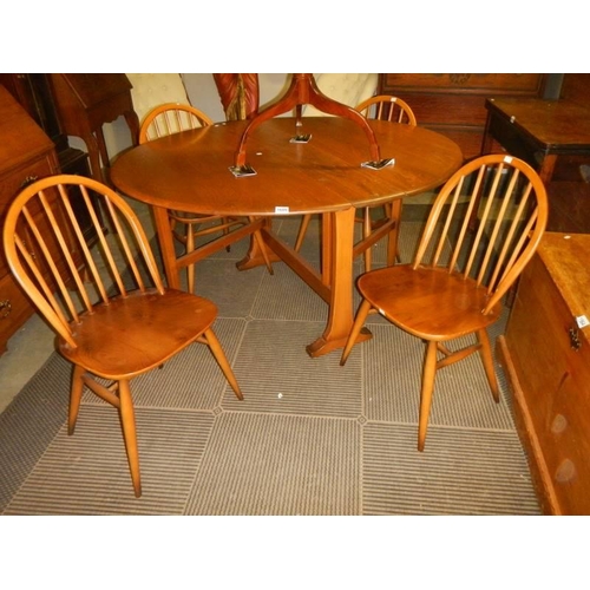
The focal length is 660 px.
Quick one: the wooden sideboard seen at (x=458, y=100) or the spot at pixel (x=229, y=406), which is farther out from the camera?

That's the wooden sideboard seen at (x=458, y=100).

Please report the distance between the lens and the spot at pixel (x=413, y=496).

6 ft or so.

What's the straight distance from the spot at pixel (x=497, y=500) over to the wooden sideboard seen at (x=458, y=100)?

Approximately 7 ft.

